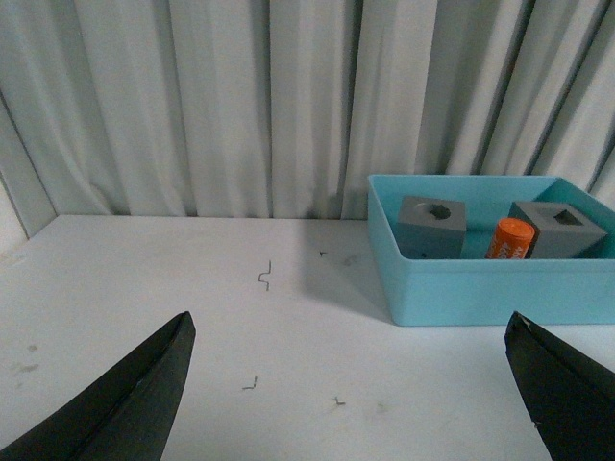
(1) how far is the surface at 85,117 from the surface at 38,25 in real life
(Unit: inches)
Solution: approx. 5 in
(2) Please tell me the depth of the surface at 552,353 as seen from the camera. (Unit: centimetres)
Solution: approx. 8 cm
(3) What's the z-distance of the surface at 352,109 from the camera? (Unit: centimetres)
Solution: approx. 57 cm
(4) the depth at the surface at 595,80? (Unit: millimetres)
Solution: approx. 537 mm
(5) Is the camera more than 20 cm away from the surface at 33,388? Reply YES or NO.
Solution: YES
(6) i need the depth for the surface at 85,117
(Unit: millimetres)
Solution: approx. 577 mm
